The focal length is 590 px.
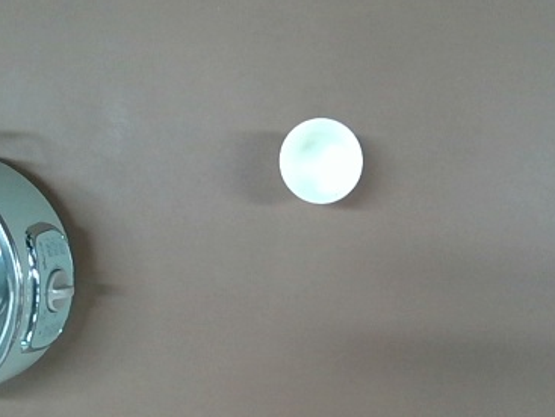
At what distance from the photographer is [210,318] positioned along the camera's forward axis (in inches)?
24.92

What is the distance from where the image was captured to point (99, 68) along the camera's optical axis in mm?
634

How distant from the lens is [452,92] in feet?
2.053

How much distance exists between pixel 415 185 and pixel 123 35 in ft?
1.130

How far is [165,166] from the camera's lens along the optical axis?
63.3cm

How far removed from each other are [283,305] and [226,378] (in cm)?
10.3

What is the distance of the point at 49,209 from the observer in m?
0.601

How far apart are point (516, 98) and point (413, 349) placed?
288mm

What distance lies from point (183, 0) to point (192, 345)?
365 millimetres

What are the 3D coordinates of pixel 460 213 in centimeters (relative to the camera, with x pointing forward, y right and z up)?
(62.6, 19.6, -0.6)

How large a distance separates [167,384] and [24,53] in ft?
1.260

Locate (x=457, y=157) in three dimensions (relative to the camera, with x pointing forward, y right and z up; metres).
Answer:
(0.626, 0.191, 0.053)

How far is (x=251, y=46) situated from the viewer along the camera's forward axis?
630 millimetres

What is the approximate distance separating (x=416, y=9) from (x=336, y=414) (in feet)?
1.445

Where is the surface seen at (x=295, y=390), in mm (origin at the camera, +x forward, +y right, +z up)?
(631, 20, -201)

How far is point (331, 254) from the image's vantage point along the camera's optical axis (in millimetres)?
629

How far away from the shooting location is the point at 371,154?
0.628 m

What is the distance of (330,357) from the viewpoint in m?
0.630
